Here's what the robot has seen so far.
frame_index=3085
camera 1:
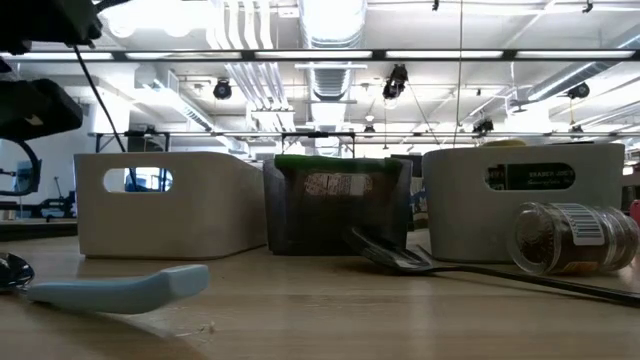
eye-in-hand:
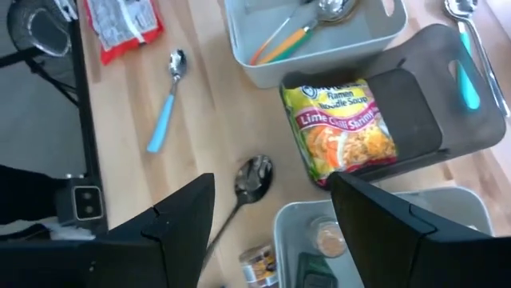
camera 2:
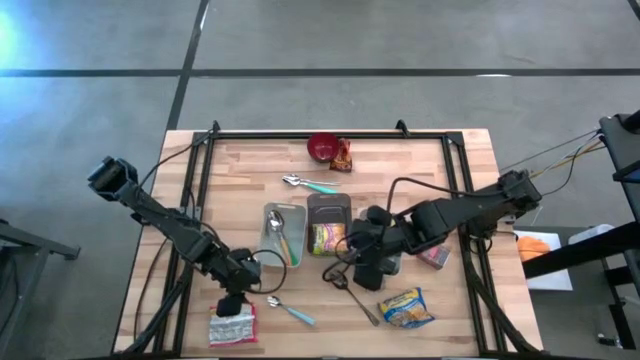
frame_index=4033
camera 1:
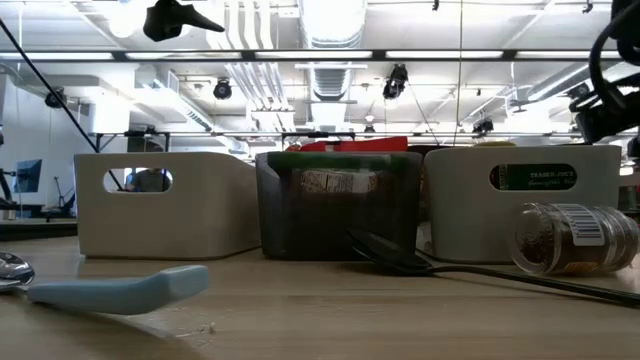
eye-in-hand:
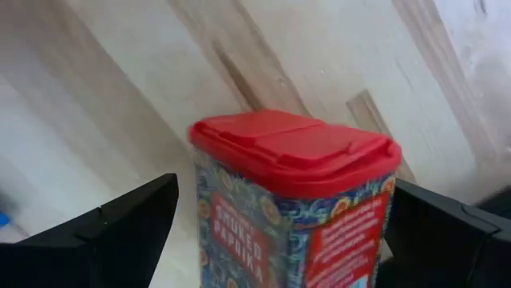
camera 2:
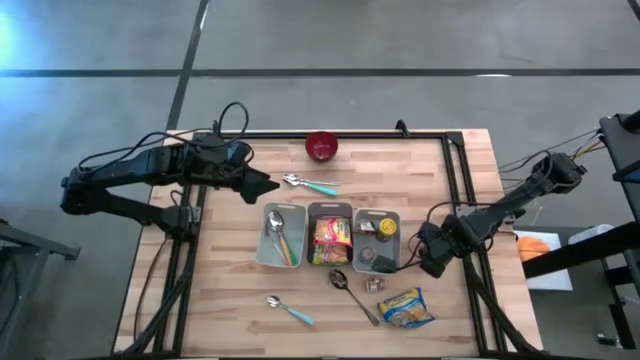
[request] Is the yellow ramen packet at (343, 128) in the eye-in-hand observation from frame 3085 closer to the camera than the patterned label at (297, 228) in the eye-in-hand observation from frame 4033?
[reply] no
